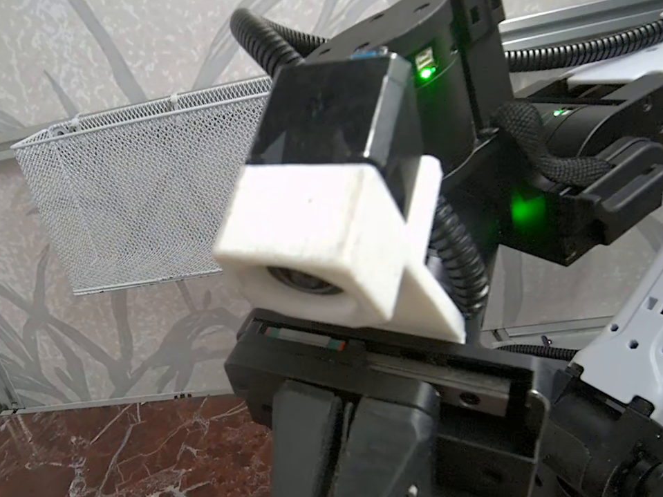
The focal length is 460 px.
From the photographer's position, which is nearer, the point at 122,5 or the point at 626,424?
the point at 626,424

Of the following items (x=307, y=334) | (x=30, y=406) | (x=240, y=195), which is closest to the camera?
(x=240, y=195)

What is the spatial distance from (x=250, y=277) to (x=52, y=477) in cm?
60.5

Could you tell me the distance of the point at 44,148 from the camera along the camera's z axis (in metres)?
0.51

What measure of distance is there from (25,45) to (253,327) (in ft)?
1.89

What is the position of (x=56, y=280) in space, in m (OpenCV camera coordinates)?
(-0.421, 0.046, 0.651)

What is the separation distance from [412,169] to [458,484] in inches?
4.15

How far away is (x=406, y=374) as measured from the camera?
0.492ft

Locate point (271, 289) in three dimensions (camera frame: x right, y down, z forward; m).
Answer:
(-0.014, 0.009, 0.103)

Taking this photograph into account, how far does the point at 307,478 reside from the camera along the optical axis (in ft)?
0.42

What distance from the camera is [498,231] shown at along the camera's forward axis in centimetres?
23.9

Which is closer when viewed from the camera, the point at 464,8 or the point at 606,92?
the point at 464,8

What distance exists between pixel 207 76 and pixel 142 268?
9.22 inches

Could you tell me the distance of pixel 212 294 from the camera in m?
0.68

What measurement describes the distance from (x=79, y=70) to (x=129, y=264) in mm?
233

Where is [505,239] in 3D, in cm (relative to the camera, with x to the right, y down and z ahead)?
(8.1, -0.2, 24.2)

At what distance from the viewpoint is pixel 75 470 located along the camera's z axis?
52.9 centimetres

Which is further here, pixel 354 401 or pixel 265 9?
pixel 265 9

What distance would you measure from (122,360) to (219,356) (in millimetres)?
162

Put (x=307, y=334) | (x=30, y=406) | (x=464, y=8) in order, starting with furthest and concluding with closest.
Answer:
(x=30, y=406)
(x=464, y=8)
(x=307, y=334)

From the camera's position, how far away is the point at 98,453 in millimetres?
553

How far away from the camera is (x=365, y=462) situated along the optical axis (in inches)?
5.01

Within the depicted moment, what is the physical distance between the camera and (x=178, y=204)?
577 mm
